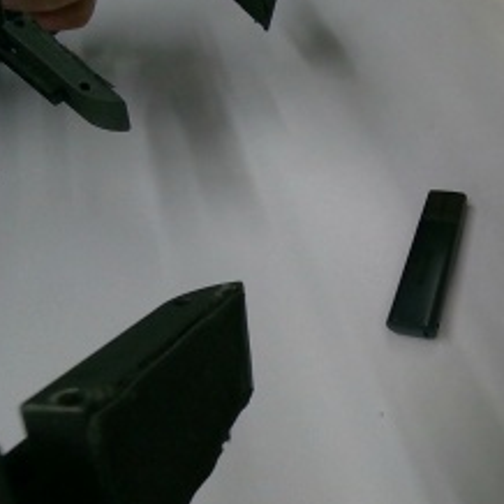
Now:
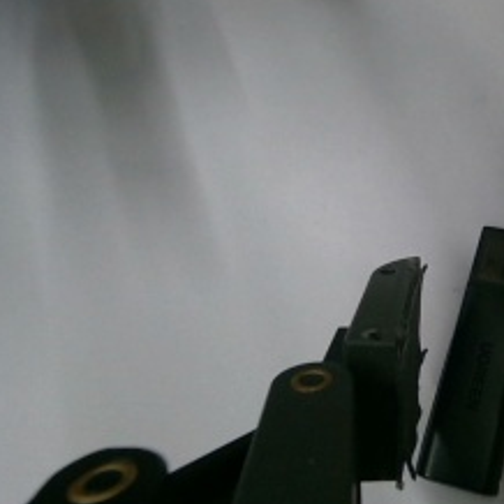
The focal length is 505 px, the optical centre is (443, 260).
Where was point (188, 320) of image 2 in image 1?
[247, 259]
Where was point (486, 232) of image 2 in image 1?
[431, 193]
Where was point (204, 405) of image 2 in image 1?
[257, 304]
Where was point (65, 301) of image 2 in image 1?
[168, 255]
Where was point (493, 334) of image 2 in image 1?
[434, 244]
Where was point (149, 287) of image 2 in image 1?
[222, 243]
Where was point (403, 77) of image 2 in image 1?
[383, 116]
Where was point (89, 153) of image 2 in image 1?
[182, 172]
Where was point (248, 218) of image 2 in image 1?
[285, 200]
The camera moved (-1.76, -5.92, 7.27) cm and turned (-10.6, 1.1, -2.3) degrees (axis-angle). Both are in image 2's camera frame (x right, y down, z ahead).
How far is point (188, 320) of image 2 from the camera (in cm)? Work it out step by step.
Match in image 1: (247, 259)
Lens distortion: small
Corrected for the turn = (247, 259) rotated by (10.6, -1.1, 2.3) degrees = (234, 156)
Parallax in y = 156 − 320 = -164 px
Pixels from centre = 156 − 260 = -104 px
Depth = (focal length × move down − pixels from centre × move ahead) / parallax = (505 × (-5.92) − (-104) × 7.27) / (-164) = (-2989.6 − (-756.08)) / (-164) = -2233.52 / (-164) = 13.6 cm
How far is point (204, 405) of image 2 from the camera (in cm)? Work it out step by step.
Match in image 1: (257, 304)
Lens distortion: small
Corrected for the turn = (257, 304) rotated by (10.6, -1.1, 2.3) degrees = (246, 203)
Parallax in y = 203 − 405 = -202 px
Pixels from centre = 203 − 260 = -57 px
Depth = (focal length × move down − pixels from centre × move ahead) / parallax = (505 × (-5.92) − (-57) × 7.27) / (-202) = (-2989.6 − (-414.39)) / (-202) = -2575.21 / (-202) = 12.7 cm
